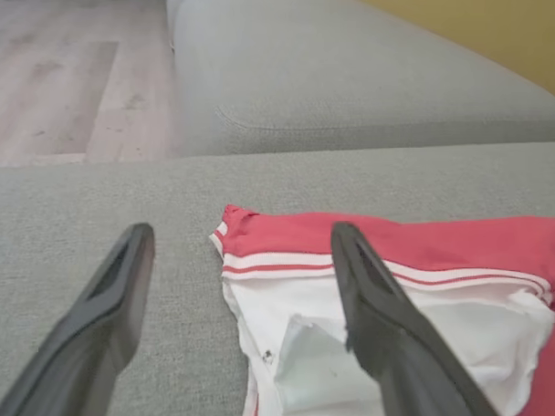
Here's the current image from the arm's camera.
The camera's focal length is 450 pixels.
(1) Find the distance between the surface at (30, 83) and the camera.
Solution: about 61.2 inches
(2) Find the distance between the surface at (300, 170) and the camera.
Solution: about 14.8 inches
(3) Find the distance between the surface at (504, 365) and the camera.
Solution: about 7.4 inches
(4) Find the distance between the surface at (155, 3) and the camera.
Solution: about 118.7 inches
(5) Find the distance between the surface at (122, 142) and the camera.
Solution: about 47.8 inches
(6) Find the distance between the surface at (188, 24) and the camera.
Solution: about 42.8 inches
